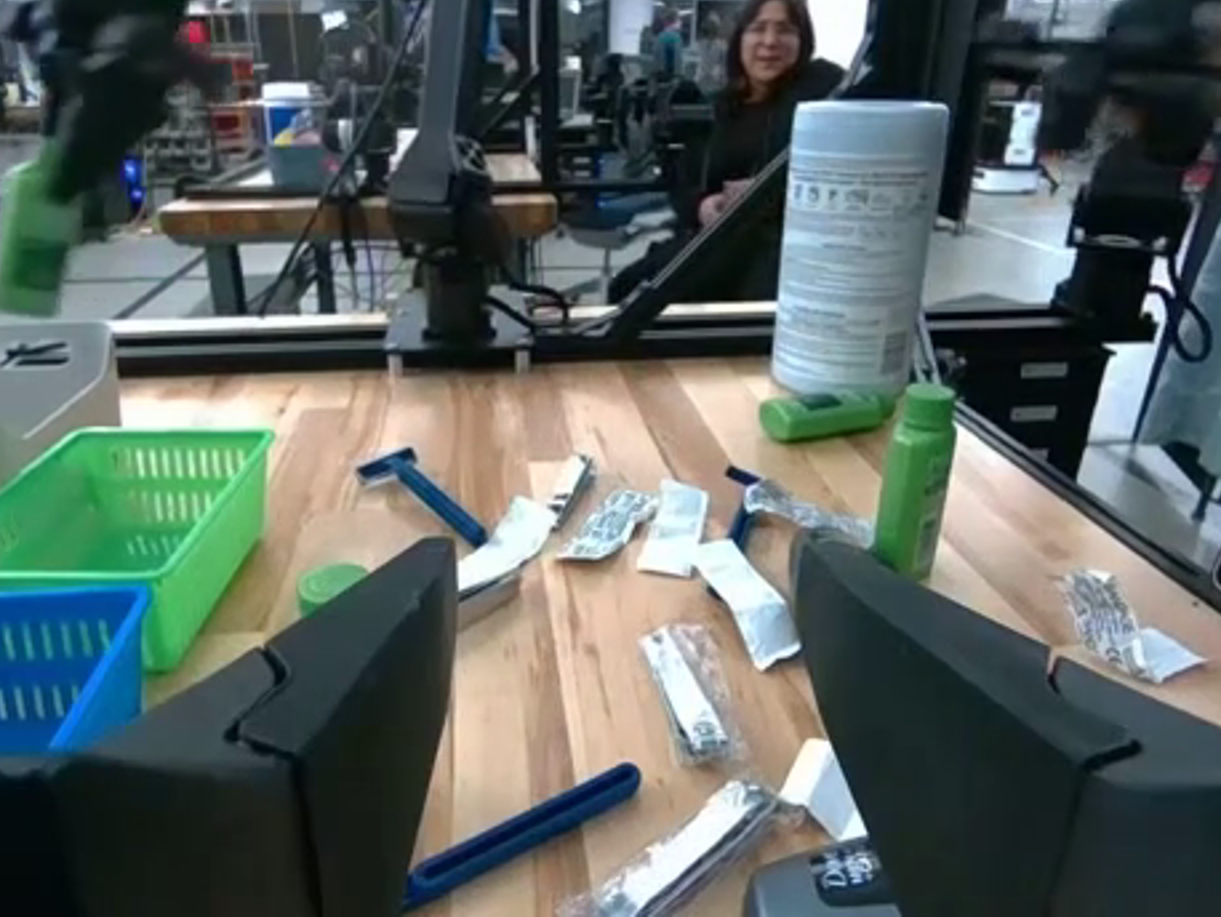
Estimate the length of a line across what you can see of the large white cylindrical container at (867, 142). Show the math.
Physical span ≈ 10.8 cm
Opposite edges: (781, 238), (926, 255)
Span in pixels = √((926 - 781)² + (255 - 238)²) = 146 px
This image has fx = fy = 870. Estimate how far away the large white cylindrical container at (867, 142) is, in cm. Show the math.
Distance = focal length × physical span / span in pixels = 870 × 10.8 / 146 = 64.4 cm
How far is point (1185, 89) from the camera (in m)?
0.435
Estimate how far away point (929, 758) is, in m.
0.078
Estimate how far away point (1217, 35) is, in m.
0.428
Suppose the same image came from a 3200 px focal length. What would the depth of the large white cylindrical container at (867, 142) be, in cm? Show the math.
Distance = focal length × physical span / span in pixels = 3200 × 10.8 / 146 = 236.7 cm
